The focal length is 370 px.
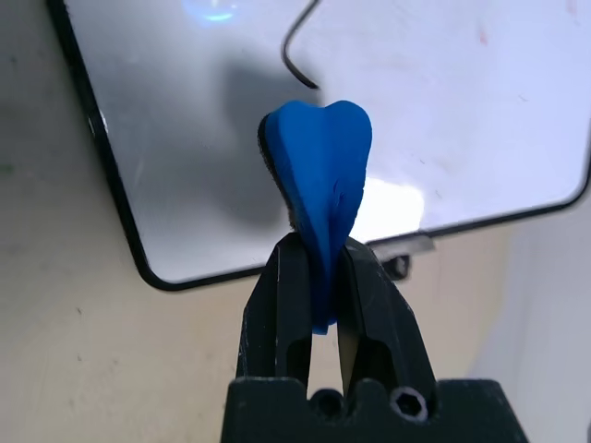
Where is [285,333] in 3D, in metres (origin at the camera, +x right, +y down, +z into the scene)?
(-0.001, 0.024, 0.076)

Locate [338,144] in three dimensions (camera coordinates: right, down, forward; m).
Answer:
(0.014, -0.023, 0.107)

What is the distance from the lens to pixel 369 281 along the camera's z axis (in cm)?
9.2

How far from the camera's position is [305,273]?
0.307 feet

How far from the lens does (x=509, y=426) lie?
0.059 meters

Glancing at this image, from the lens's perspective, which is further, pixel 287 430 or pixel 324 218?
pixel 324 218

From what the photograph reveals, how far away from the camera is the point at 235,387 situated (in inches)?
2.34

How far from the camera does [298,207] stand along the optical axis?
0.346 feet

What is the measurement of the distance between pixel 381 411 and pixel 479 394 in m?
0.018

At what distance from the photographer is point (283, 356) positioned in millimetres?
72

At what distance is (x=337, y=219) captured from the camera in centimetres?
10.8

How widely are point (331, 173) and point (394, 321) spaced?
1.80 inches

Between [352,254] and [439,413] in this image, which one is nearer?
[439,413]

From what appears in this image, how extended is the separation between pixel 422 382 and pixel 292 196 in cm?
5.9

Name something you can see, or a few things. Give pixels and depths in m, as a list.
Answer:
- small bright blue oblong eraser (320, 173): 0.105 m

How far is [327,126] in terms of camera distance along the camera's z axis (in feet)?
0.348

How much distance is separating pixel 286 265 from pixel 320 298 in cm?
1.9
